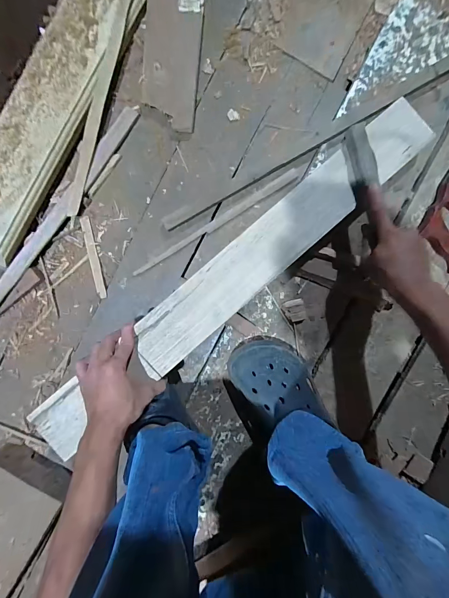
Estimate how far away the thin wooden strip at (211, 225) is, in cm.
49.6
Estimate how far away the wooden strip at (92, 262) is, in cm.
49.9
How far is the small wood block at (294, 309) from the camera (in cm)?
50.6
